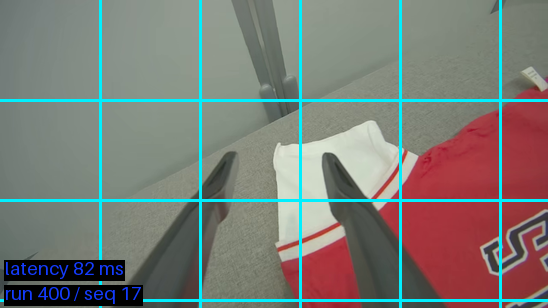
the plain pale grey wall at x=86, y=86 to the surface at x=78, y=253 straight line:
32.4 cm
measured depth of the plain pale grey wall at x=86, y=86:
40.5 cm
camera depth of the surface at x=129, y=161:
55.8 cm
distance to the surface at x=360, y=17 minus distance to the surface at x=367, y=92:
21.5 cm
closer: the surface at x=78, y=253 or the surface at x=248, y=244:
the surface at x=248, y=244
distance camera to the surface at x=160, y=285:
5.3 cm
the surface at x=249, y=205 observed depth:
23.0 cm
